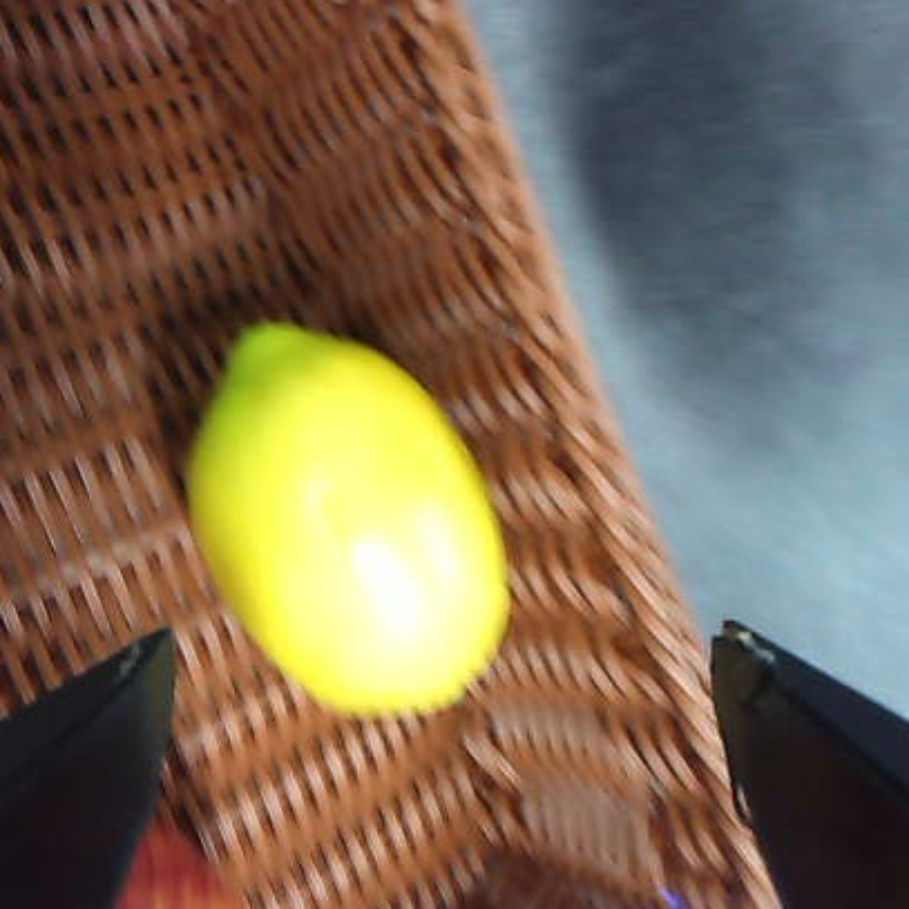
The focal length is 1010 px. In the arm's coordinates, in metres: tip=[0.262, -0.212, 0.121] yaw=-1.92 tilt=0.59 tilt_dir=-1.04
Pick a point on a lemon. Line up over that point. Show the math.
Lemon: at (347, 523)
Where the gripper would land: (331, 628)
Offset right in the image ≈ 0.002 m
Offset up in the image ≈ 0.019 m
Image right, in the arm's axes = (cos(yaw), sin(yaw)) = (cos(-1.92), sin(-1.92)) = (-0.342, -0.940)
Image up, in the arm's axes = (-sin(yaw), cos(yaw)) = (0.940, -0.342)
Move = offset right × image right + offset up × image up = 0.002 × (-0.342, -0.940) + 0.019 × (0.940, -0.342) = (0.017, -0.008) m
Target = tip + move = (0.262, -0.212) + (0.017, -0.008) = (0.279, -0.220) m
Distance to move = √(0.017² + (-0.008)²) = 0.019 m
Lined up before the move (within 0.02 m)? 0.019 < 0.02, so yes
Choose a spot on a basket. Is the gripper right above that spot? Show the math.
Basket: at (54, 365)
Where the gripper would land: (331, 628)
Offset right in the image ≈ -0.046 m
Offset up in the image ≈ 0.053 m
Image right, in the arm's axes = (cos(yaw), sin(yaw)) = (cos(-1.92), sin(-1.92)) = (-0.342, -0.940)
Image up, in the arm's axes = (-sin(yaw), cos(yaw)) = (0.940, -0.342)
Move = offset right × image right + offset up × image up = -0.046 × (-0.342, -0.940) + 0.053 × (0.940, -0.342) = (0.066, 0.025) m
Target = tip + move = (0.262, -0.212) + (0.066, 0.025) = (0.328, -0.187) m
Distance to move = √(0.066² + 0.025²) = 0.071 m
Lined up (within 0.02 m)? 0.071 ≥ 0.02, so no
